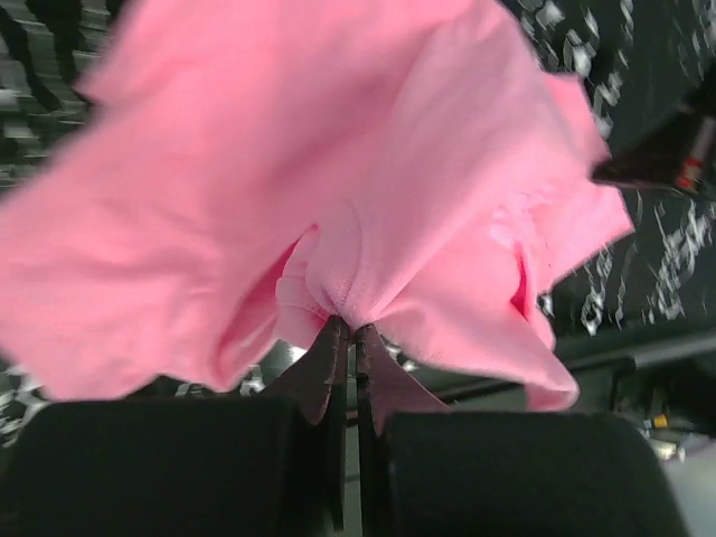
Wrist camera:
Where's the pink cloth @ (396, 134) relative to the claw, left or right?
Right
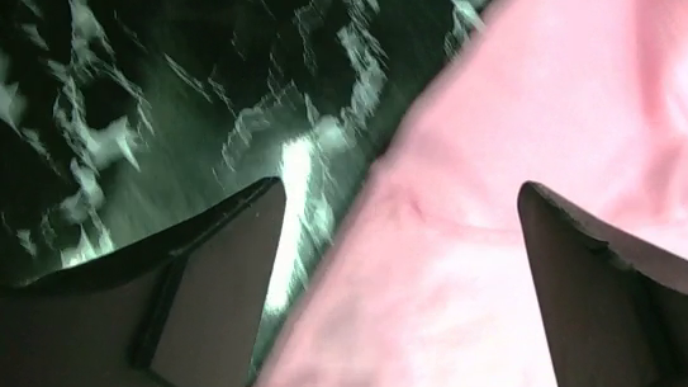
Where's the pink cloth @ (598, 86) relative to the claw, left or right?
Right
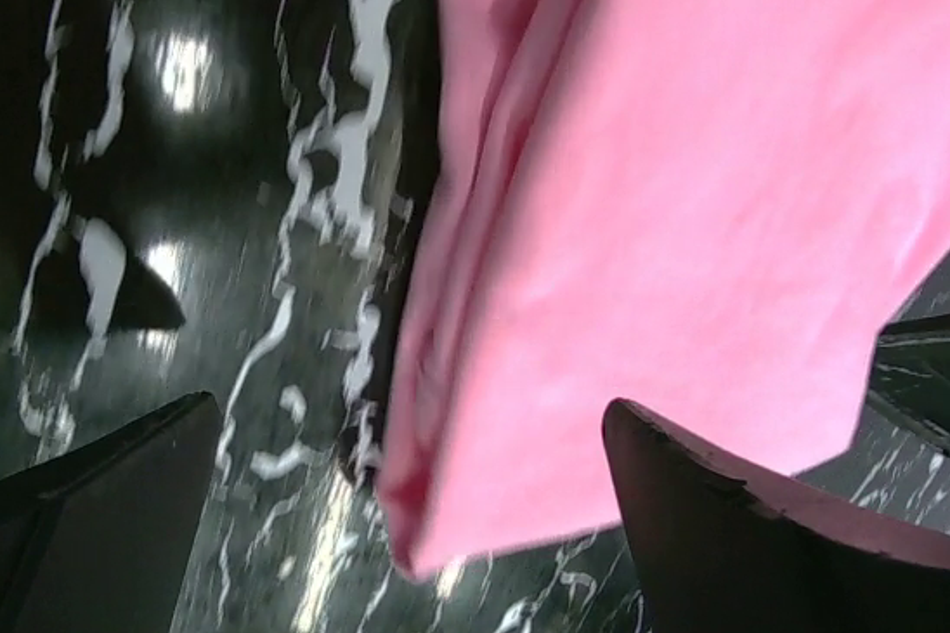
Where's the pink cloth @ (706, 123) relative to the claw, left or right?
Right
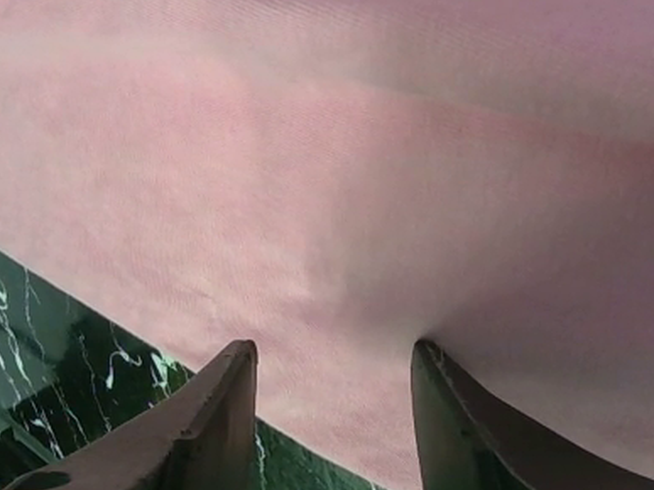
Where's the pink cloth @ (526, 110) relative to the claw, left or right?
Right
